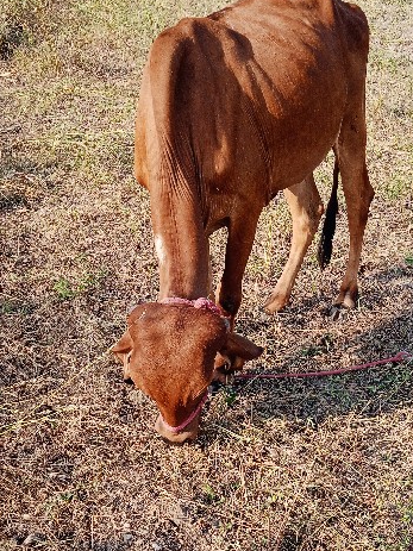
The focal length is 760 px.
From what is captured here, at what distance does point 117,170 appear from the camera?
6.25m

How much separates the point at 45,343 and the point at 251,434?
4.46 feet

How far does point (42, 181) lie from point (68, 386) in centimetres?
258

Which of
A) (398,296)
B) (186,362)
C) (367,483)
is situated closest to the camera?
(186,362)

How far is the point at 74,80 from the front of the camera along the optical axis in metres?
7.93

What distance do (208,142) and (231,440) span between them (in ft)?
4.63

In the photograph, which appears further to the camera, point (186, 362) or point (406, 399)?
point (406, 399)

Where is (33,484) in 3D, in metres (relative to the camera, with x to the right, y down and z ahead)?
(-0.78, 0.94, 3.34)

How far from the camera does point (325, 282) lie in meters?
4.98

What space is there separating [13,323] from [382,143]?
3.82 metres

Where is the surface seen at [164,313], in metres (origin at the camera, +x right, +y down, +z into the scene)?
(-0.16, 0.15, 2.88)

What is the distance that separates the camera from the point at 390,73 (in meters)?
8.28

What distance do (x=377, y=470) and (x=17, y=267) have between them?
108 inches

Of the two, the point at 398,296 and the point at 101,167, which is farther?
the point at 101,167

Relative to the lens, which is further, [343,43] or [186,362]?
[343,43]

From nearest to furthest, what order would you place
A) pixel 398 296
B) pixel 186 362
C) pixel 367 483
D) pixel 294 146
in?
pixel 186 362, pixel 367 483, pixel 294 146, pixel 398 296

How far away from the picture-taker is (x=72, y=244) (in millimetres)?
5294

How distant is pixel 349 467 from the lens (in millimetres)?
3472

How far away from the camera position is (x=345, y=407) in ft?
12.6

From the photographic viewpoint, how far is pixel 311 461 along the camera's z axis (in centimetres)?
348

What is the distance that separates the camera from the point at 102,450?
3.53 m

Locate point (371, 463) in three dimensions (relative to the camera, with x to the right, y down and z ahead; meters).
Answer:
(0.78, 0.89, 3.50)

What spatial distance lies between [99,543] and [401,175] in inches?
165
